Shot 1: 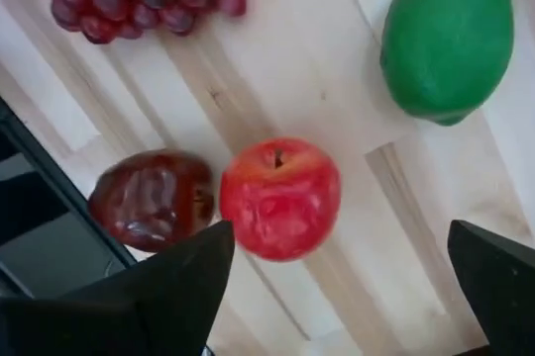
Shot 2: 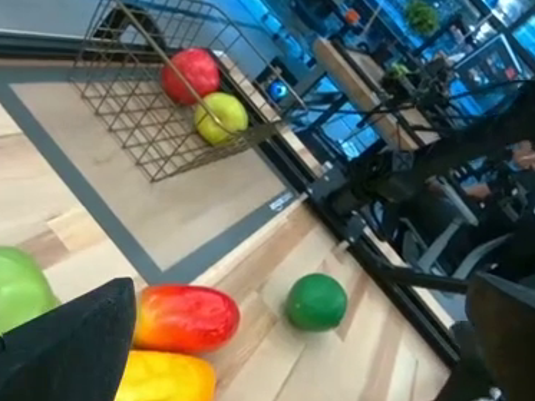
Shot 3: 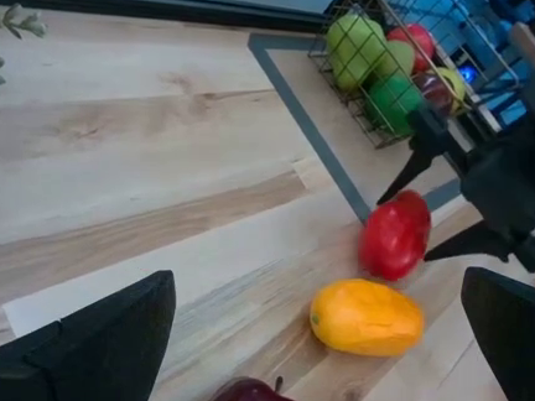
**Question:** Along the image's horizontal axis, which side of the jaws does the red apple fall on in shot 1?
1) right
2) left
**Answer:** 2

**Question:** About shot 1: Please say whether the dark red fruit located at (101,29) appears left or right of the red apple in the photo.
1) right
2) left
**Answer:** 2

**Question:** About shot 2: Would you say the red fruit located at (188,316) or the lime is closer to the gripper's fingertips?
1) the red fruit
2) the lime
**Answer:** 1

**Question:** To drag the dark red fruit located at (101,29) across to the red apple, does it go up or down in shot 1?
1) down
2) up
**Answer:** 1

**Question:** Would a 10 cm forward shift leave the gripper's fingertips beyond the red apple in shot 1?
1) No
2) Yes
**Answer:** 2

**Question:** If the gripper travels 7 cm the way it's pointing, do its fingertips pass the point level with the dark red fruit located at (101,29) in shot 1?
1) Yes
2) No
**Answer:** 2

